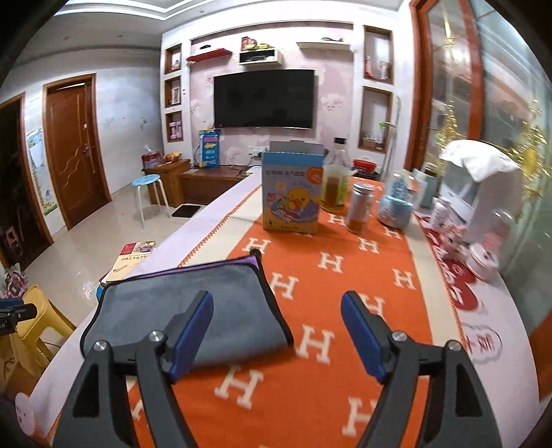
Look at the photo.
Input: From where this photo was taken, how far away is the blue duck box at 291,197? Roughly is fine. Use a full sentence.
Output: Measured from the camera, the blue duck box at 291,197 is 43 cm away.
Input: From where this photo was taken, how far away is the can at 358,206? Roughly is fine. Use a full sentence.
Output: Measured from the camera, the can at 358,206 is 44 cm away.
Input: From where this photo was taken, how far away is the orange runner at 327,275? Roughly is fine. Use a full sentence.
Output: Measured from the camera, the orange runner at 327,275 is 36 cm away.
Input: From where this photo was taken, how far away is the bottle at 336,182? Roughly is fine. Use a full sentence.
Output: Measured from the camera, the bottle at 336,182 is 52 cm away.
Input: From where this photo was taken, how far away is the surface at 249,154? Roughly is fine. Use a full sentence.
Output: Measured from the camera, the surface at 249,154 is 224 cm away.
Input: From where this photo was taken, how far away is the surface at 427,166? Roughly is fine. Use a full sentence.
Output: Measured from the camera, the surface at 427,166 is 59 cm away.
